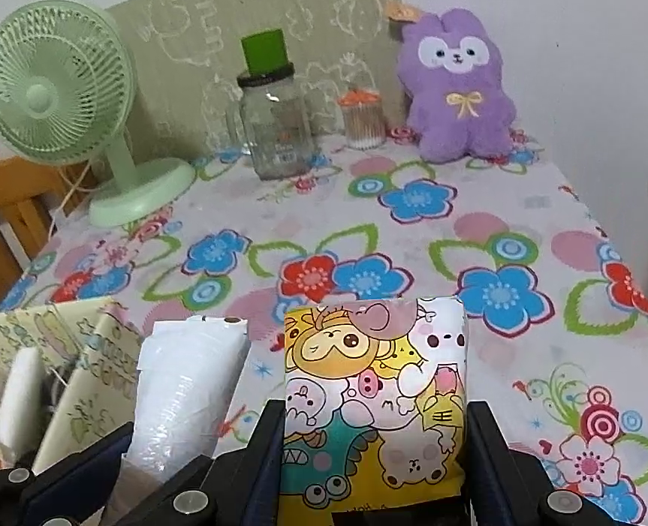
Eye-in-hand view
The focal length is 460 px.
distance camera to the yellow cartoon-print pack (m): 0.10
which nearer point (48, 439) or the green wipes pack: Not visible
